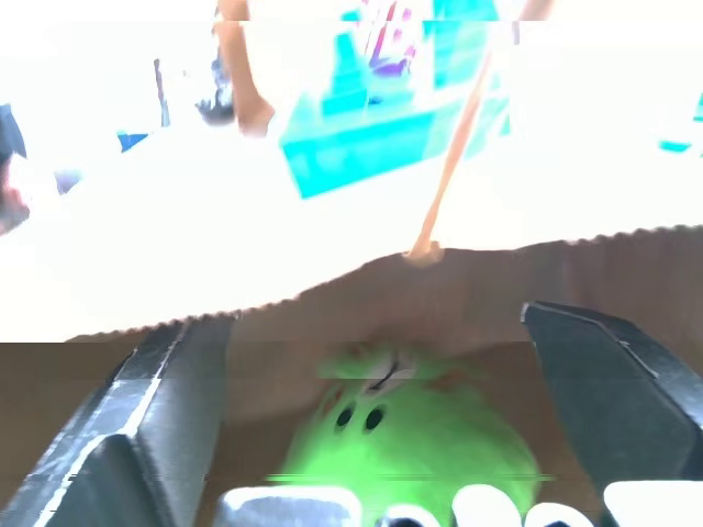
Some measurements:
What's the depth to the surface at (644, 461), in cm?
Roughly 7.2 cm from the viewpoint.
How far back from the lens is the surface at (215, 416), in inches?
It's 3.3 in away.
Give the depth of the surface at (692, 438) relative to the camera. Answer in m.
Maybe 0.062 m.
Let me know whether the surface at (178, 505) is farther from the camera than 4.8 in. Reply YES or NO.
NO
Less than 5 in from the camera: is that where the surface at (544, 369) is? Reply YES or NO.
YES
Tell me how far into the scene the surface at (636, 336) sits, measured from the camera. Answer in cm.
7.0 cm, roughly.
